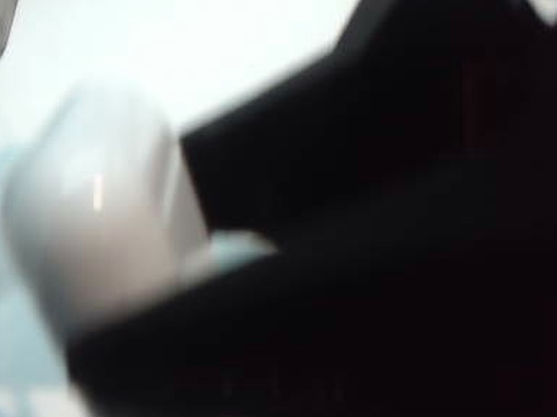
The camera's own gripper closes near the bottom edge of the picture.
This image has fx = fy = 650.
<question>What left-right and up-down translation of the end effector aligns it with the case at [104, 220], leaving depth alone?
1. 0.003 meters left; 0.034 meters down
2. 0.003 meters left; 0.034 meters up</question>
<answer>2.</answer>
